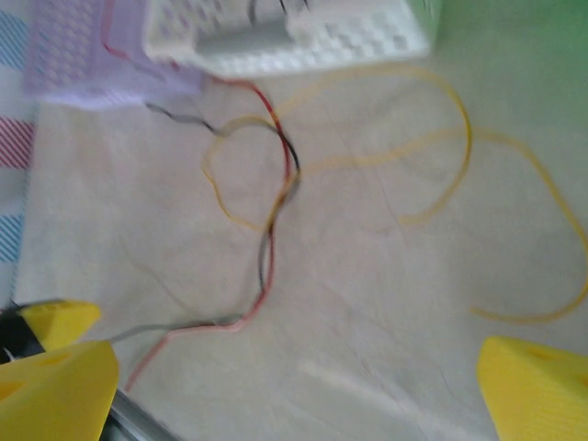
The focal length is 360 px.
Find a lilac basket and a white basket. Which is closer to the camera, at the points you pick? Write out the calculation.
Lilac basket: pixel (86, 60), depth ≈ 48.6 cm
White basket: pixel (213, 36), depth ≈ 23.0 cm
Comparison: 23.0 < 48.6
Closer: white basket
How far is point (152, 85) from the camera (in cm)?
33.9
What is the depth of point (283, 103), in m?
0.299
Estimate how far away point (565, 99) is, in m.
0.188
